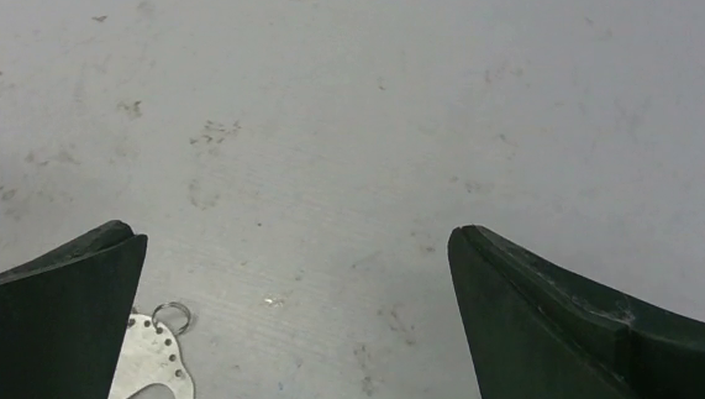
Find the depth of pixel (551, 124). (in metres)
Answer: Approx. 0.39 m
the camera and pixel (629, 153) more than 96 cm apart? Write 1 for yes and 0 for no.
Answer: 0
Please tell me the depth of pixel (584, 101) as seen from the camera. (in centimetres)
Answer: Approx. 40 cm
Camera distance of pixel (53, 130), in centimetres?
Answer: Approx. 38 cm
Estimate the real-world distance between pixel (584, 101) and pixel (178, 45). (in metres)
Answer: Approx. 0.31 m
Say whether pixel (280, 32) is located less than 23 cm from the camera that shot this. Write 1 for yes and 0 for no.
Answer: 0
